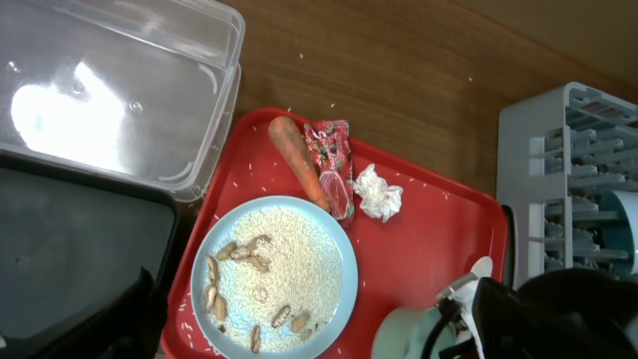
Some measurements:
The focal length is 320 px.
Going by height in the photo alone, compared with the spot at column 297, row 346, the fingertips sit higher.
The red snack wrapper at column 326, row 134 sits 318 mm from the gripper's fingertips.
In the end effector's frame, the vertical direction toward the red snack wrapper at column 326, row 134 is down.
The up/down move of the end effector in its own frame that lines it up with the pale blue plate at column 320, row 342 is 253 mm down.
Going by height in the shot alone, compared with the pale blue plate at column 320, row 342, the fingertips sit higher.
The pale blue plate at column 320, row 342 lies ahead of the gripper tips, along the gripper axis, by 176 mm.
